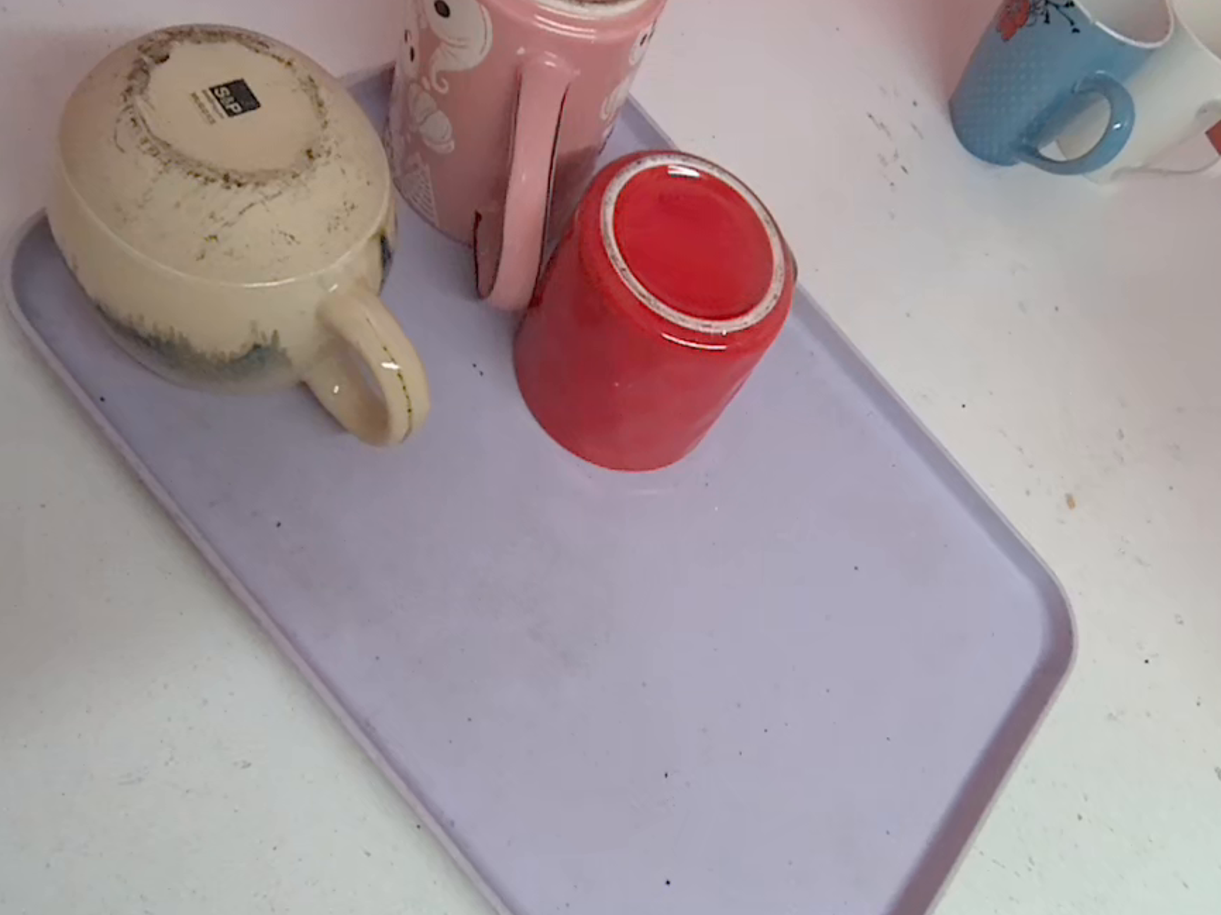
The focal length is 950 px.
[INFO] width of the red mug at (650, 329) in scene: 8 centimetres
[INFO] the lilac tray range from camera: 36 centimetres
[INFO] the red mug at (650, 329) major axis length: 11 centimetres
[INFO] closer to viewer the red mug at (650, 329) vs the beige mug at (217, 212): The beige mug
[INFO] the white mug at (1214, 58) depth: 51 centimetres
